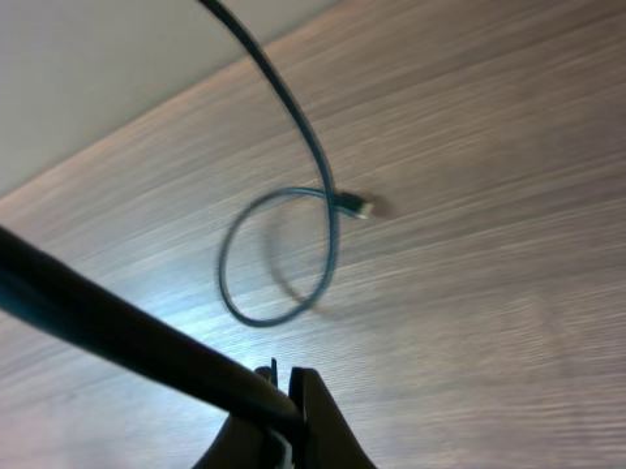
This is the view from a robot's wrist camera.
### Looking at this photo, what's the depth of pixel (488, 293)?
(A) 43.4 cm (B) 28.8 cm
B

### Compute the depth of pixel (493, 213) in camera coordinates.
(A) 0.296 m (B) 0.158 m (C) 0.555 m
A

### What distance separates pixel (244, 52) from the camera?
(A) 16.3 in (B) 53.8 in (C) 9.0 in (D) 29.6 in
A

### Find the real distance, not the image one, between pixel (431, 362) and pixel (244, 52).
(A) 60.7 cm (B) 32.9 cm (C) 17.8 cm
B

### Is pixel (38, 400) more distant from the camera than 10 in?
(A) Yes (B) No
A

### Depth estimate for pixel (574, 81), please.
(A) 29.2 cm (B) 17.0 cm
A

